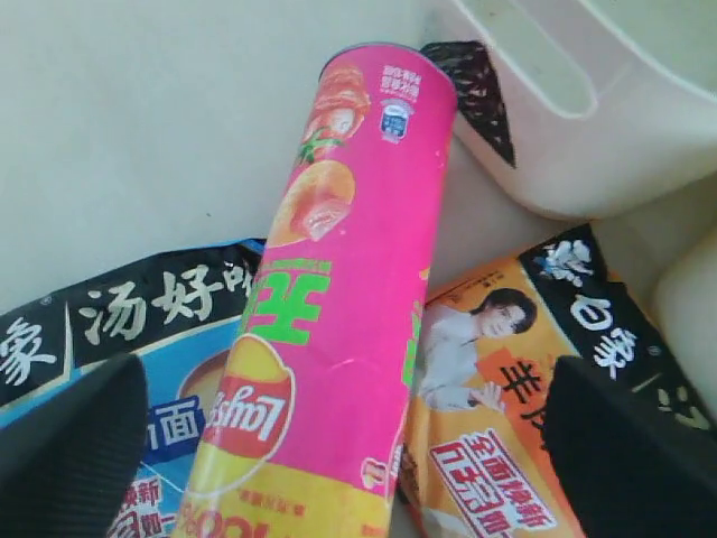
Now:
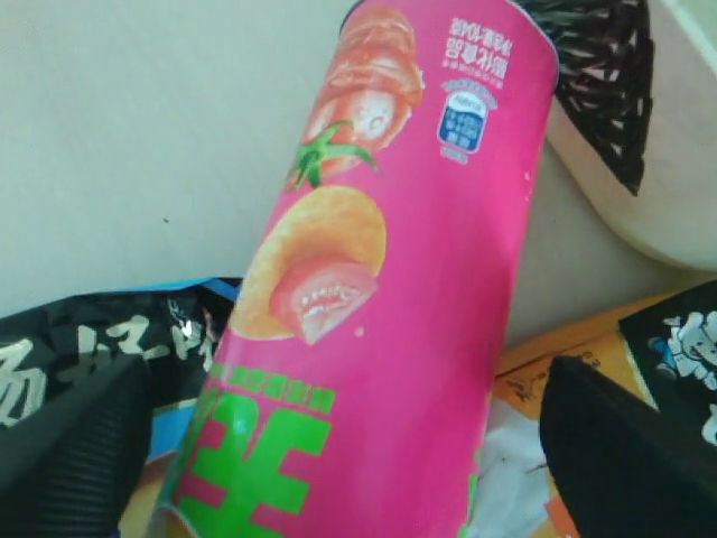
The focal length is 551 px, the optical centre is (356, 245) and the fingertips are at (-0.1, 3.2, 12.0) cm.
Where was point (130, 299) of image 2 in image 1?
[196, 253]
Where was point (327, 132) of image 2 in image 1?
[316, 134]
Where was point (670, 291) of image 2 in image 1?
[552, 235]
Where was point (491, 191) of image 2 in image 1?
[414, 155]
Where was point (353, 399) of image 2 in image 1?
[342, 264]
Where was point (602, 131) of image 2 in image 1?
[487, 129]
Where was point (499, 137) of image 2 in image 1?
[416, 129]
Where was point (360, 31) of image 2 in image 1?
[331, 77]
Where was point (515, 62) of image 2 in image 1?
[424, 87]
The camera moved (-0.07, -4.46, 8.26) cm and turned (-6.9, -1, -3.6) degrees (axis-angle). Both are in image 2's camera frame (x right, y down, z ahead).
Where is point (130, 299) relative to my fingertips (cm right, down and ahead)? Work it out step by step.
In image 1: (196, 253)
Lens distortion: small
Corrected for the turn = (196, 253) rotated by (6.9, 1, 3.6) degrees = (207, 177)
Shift in y = 177 - 299 = -122 px
Pixels from centre = 177 - 245 = -68 px
Depth = (focal length · move down - pixels from centre · move ahead) / shift = (551 · (-4.46) - (-68) · 8.26) / (-122) = (-2457.46 - (-561.68)) / (-122) = -1895.78 / (-122) = 15.5 cm
Right of the camera = (x - centre x) · depth / focal length = (130 - 356) · 15.5 / 551 = -6.4 cm
Down from the camera = (y - centre y) · depth / focal length = (299 - 245) · 15.5 / 551 = 1.5 cm
From the fingertips = (right, down, depth) - fingertips = (-6.4, 1.5, 15.5) - (-0.1, 3.2, 12.0) = (-6.3, -1.7, 3.5) cm
Between the fingers? no
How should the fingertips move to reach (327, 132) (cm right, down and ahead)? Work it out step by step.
In image 1: (316, 134)
Lens distortion: small
Corrected for the turn = (316, 134) rotated by (6.9, 1, 3.6) degrees = (334, 61)
Shift in y = 61 - 132 = -71 px
Pixels from centre = 61 - 245 = -184 px
Depth = (focal length · move down - pixels from centre · move ahead) / shift = (551 · (-4.46) - (-184) · 8.26) / (-71) = (-2457.46 - (-1519.84)) / (-71) = -937.62 / (-71) = 13.2 cm
Right of the camera = (x - centre x) · depth / focal length = (327 - 356) · 13.2 / 551 = -0.7 cm
Down from the camera = (y - centre y) · depth / focal length = (132 - 245) · 13.2 / 551 = -2.7 cm
From the fingertips = (right, down, depth) - fingertips = (-0.7, -2.7, 13.2) - (-0.1, 3.2, 12.0) = (-0.6, -5.9, 1.2) cm
Between the fingers? no
